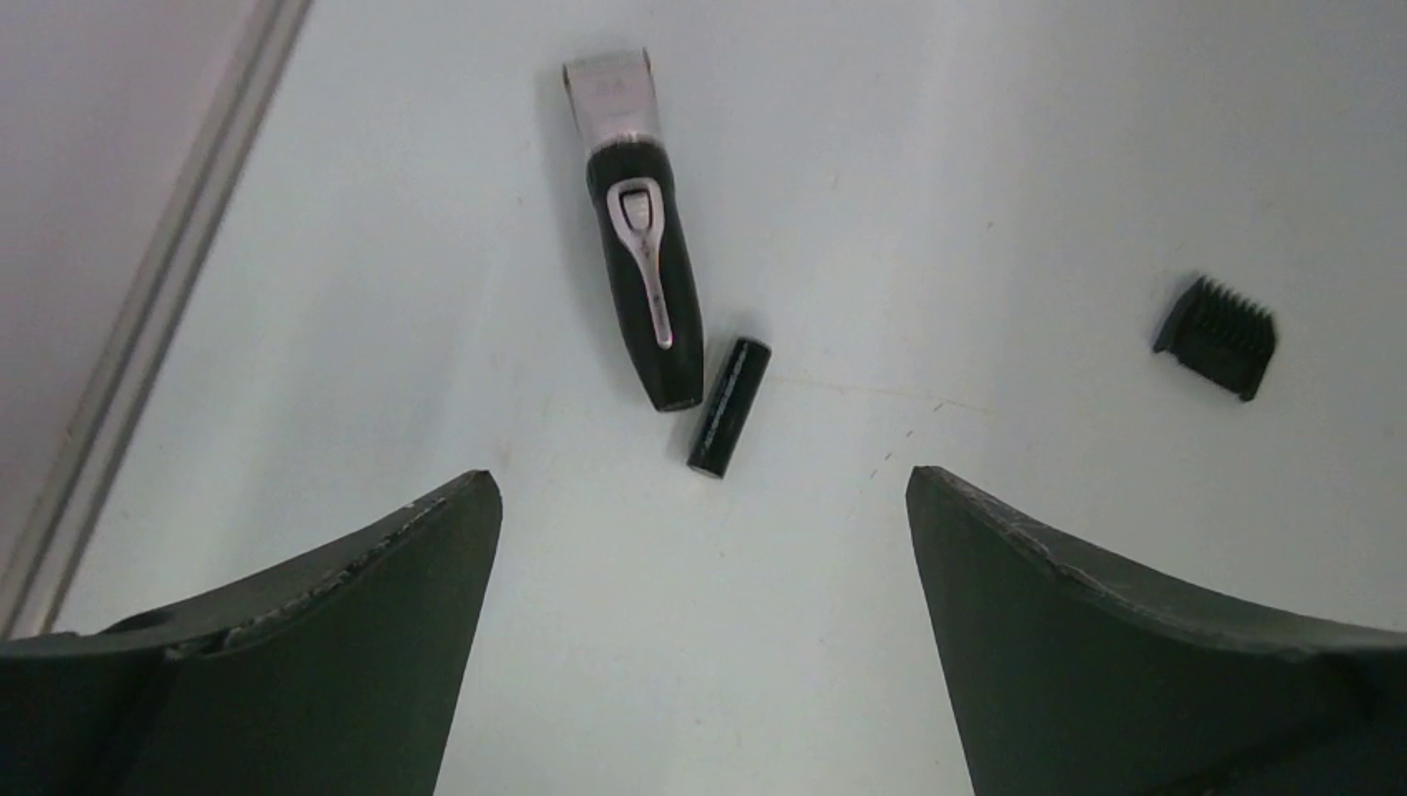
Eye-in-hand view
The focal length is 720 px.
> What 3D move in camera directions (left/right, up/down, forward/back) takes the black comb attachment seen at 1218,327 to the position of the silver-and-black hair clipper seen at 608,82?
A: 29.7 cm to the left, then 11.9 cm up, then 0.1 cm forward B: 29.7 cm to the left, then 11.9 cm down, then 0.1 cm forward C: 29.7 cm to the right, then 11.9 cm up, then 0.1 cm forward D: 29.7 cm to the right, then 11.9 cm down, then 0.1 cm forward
A: 29.7 cm to the left, then 11.9 cm up, then 0.1 cm forward
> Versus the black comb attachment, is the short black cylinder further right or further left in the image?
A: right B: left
B: left
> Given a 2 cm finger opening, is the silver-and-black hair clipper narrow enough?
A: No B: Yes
A: No
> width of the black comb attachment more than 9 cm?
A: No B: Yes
A: No
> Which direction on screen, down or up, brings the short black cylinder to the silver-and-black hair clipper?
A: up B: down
A: up
